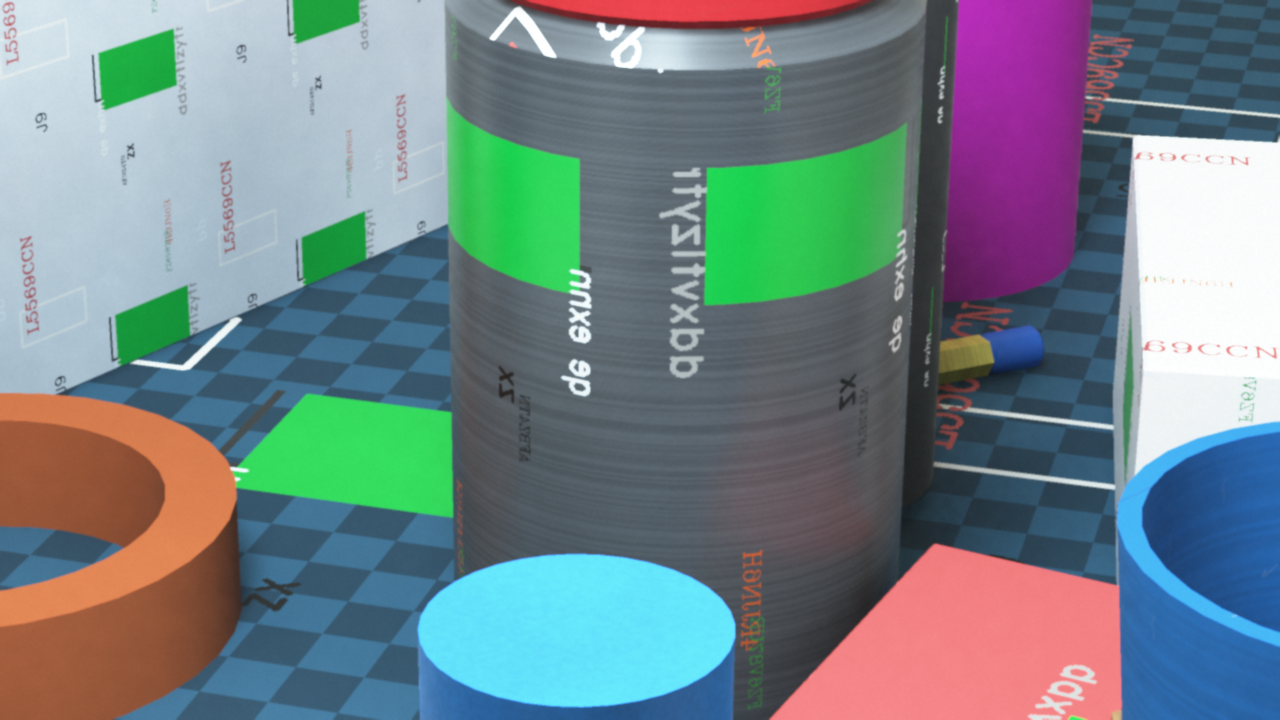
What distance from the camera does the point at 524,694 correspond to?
27.3cm

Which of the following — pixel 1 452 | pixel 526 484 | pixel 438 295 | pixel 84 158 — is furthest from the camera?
pixel 438 295

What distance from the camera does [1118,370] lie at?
658mm

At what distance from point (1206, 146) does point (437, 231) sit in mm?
215

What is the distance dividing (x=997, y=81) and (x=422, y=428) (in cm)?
16.4

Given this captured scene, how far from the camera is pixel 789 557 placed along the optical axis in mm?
515

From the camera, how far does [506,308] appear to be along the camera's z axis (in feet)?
1.658

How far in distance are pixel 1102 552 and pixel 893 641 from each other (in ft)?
0.399

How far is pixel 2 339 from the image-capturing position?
0.659 m

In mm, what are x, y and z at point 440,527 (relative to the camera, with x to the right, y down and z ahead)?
(-41, 34, 619)

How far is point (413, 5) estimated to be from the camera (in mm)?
744

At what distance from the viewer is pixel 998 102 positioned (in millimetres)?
716

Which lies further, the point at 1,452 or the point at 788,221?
the point at 1,452

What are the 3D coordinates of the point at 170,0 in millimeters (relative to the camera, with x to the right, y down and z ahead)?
(-105, -81, 675)

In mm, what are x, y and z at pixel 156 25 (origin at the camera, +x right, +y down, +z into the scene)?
(-108, -75, 673)

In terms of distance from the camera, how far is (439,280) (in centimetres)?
74.4

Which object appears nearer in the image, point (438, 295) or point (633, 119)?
point (633, 119)

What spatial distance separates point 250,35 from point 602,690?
0.447 m

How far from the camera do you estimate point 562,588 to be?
0.291 metres

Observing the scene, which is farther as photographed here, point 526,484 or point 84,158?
point 84,158

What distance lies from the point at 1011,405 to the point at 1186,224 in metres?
0.085

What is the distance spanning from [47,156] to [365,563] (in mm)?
124

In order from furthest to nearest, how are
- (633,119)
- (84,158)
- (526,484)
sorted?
(84,158)
(526,484)
(633,119)
